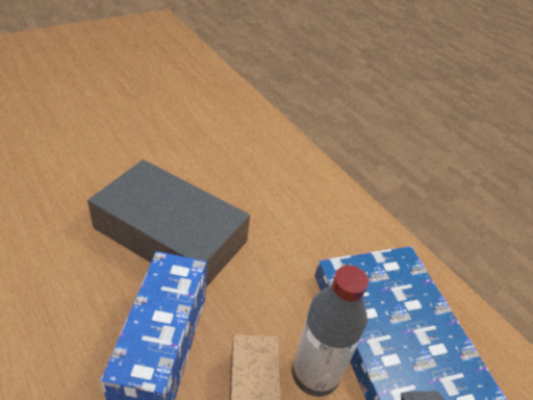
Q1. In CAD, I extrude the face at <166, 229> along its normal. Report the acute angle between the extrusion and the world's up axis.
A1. ~0 degrees

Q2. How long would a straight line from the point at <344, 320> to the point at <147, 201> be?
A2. ~12.6 in

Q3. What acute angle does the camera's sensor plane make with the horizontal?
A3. ~46 degrees

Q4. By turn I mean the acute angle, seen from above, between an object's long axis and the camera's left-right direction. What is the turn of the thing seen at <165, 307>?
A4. ~81 degrees

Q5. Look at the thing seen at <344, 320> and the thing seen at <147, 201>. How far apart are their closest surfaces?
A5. ~5.6 in

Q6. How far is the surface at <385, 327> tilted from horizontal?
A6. ~0 degrees

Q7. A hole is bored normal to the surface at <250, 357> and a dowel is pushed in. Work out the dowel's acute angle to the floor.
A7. ~90 degrees

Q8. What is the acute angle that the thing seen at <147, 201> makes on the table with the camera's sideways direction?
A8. ~31 degrees

